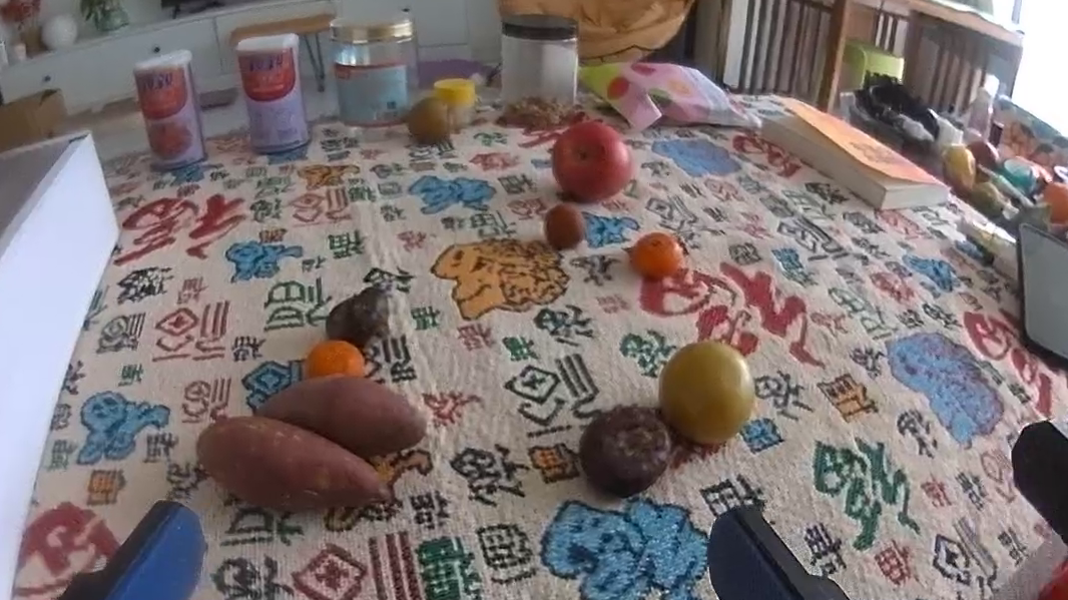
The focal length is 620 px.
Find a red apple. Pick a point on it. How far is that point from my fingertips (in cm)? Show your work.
Where the fingertips would meet: pixel (450, 493), depth ~ 13.1 cm
Red apple: pixel (595, 164), depth ~ 47.3 cm
Forward = object depth - fingertip depth = 47.3 - 13.1 = 34.2 cm
Right of the fingertips ~ 11.6 cm
Down from the fingertips ~ -16.9 cm
Total distance = sqrt(forward**2 + right**2 + down**2) = sqrt(34.2**2 + 11.6**2 + (-16.9)**2) = 39.9 cm
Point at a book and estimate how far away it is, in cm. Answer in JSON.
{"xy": [840, 150], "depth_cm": 54.4}
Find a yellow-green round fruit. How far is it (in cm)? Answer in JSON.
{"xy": [706, 386], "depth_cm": 27.5}
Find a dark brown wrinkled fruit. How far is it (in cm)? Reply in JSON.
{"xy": [622, 445], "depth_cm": 27.1}
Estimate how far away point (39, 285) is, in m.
0.321
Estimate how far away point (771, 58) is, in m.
2.005
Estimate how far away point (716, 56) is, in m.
2.297
